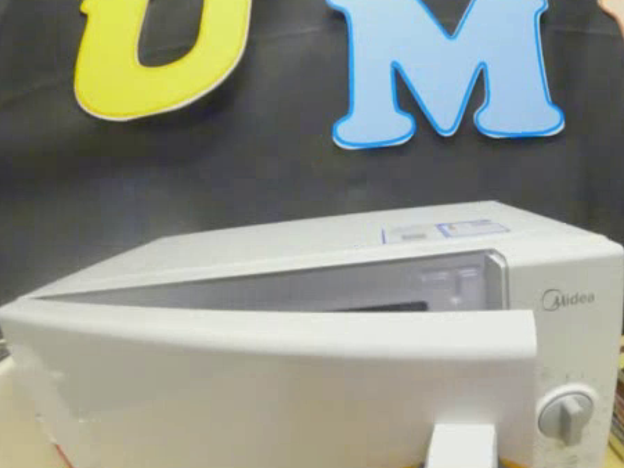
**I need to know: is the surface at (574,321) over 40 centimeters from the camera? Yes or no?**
No

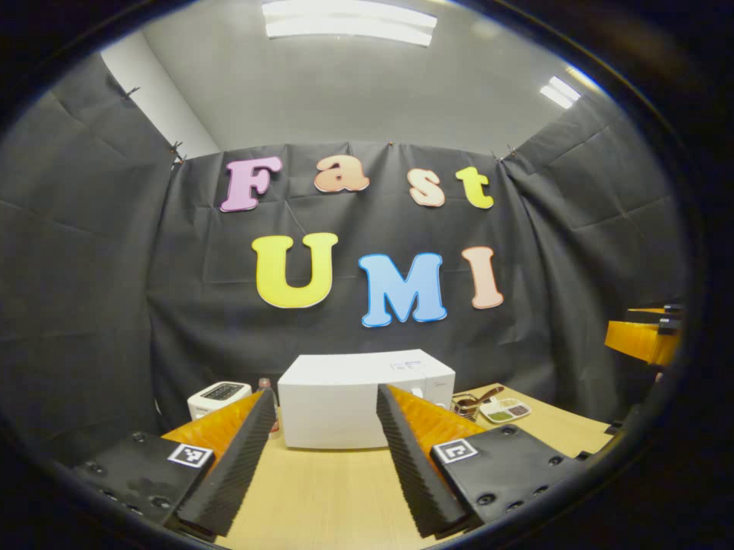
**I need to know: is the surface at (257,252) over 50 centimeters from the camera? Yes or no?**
Yes

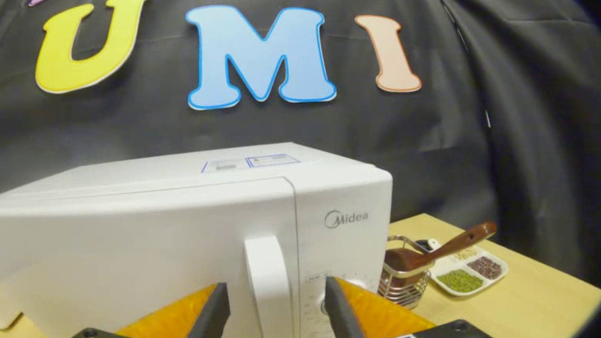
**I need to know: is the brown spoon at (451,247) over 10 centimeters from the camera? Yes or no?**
Yes

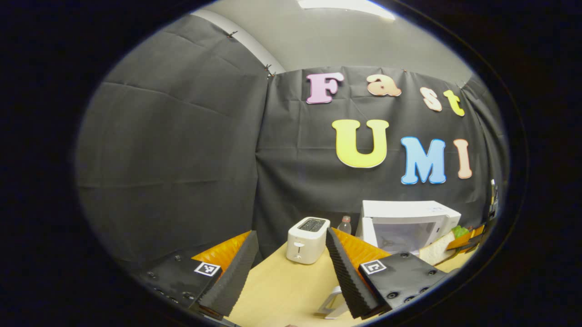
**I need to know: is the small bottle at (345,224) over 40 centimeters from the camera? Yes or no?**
Yes

